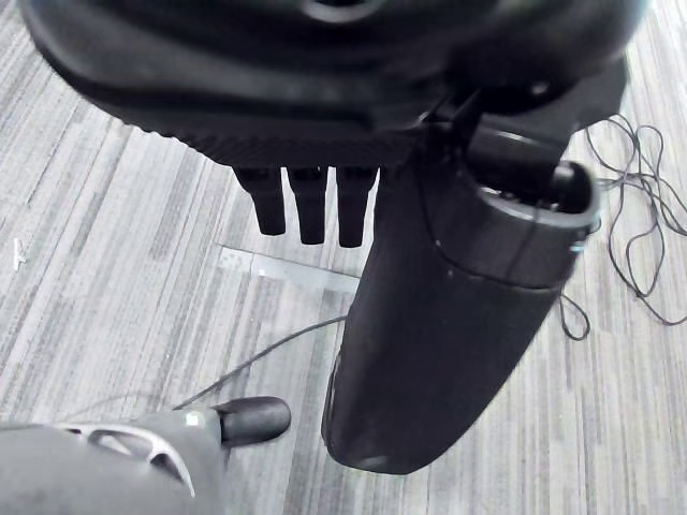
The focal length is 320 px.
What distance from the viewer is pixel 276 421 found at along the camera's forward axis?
554 millimetres

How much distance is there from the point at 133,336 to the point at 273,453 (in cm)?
30.9

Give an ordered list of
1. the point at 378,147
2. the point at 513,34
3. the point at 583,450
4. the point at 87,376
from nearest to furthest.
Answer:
the point at 513,34 < the point at 378,147 < the point at 87,376 < the point at 583,450

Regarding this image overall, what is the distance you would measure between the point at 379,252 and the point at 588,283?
0.934 m

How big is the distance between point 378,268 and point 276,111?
3.4cm

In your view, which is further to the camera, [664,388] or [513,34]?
[664,388]

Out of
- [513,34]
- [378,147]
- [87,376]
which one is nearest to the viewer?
[513,34]

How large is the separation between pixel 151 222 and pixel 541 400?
34.00 inches

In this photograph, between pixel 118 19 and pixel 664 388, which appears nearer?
pixel 118 19

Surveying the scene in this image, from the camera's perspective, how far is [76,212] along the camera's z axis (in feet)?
1.944

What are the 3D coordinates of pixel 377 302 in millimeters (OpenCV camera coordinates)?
(4, 6, 67)

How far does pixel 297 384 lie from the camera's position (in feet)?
1.946

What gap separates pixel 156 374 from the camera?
547 millimetres

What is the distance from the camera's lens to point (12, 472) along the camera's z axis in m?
0.110

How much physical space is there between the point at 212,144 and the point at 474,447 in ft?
2.383

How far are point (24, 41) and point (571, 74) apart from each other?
3.485 feet

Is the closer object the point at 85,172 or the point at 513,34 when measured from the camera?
the point at 513,34

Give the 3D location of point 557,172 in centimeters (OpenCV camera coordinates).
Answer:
(3.2, -1.6, 5.2)

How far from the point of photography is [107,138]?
2.106 feet

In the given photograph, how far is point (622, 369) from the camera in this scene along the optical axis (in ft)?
2.499

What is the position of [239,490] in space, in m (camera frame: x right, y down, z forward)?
(-0.193, 0.351, 0.531)

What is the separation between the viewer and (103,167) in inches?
24.58

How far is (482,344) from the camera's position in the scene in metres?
0.060
